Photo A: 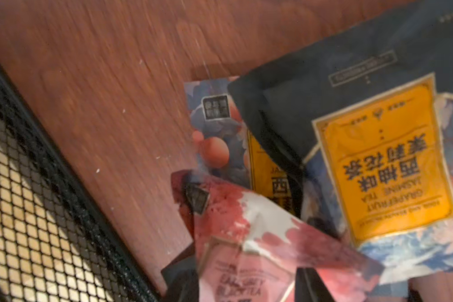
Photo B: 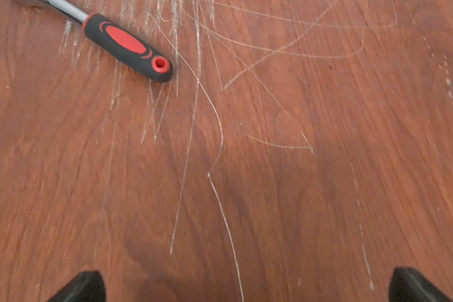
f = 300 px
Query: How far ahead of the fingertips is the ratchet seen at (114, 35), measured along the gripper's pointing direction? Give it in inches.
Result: 4.8
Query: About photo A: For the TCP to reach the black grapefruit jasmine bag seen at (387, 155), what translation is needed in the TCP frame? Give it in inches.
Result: right by 1.6, up by 1.4, forward by 0.7
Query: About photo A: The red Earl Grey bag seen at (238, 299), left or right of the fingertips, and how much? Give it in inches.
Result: left by 0.2
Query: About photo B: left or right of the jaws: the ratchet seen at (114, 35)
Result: left
